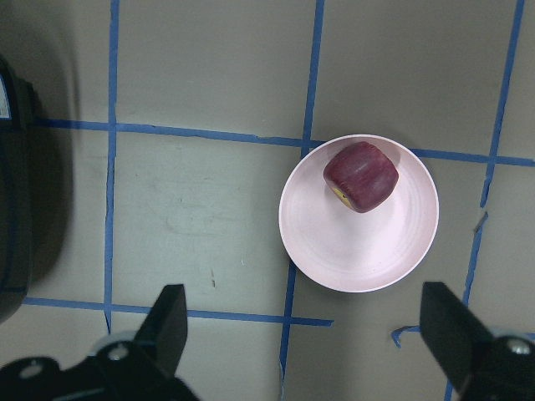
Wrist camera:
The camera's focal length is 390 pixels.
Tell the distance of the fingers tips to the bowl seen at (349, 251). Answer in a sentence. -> The gap is 36.2 cm.
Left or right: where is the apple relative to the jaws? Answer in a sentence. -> Pretty sure it's right.
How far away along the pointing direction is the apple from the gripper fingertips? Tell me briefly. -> Estimated 27.0 cm.
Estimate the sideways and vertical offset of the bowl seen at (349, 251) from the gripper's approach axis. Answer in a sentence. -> Shift 7.9 cm right and 10.0 cm down.
